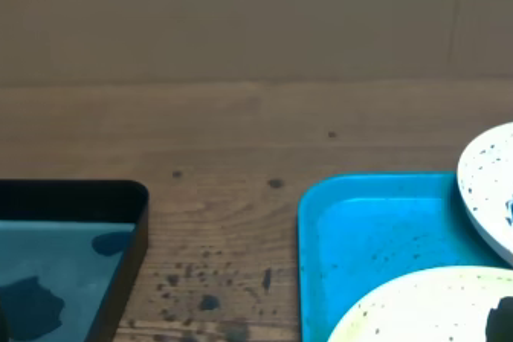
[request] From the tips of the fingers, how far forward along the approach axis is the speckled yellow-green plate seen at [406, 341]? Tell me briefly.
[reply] The approach-axis offset between the TCP and the speckled yellow-green plate seen at [406, 341] is 129mm.
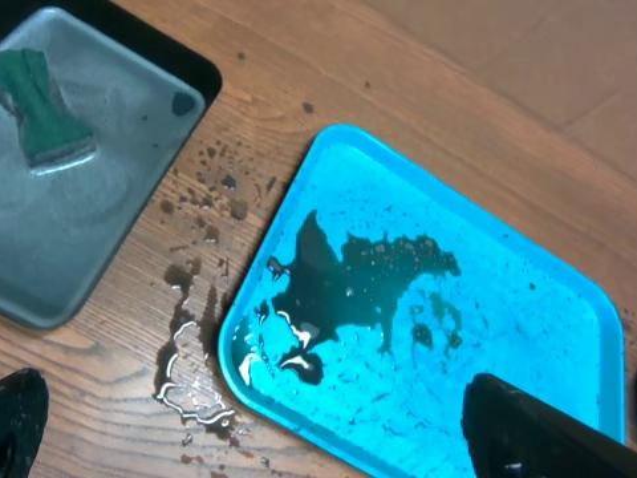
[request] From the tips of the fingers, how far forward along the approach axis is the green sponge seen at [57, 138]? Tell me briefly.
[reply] The approach-axis offset between the TCP and the green sponge seen at [57, 138] is 269mm.
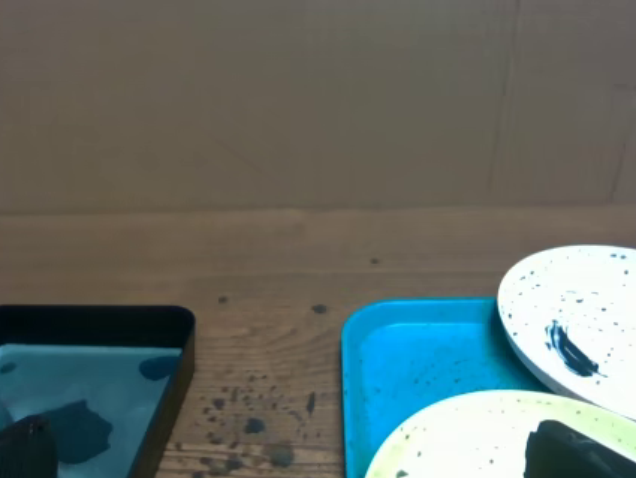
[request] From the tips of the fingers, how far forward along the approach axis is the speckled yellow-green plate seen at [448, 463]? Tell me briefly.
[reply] The approach-axis offset between the TCP and the speckled yellow-green plate seen at [448, 463] is 129mm.
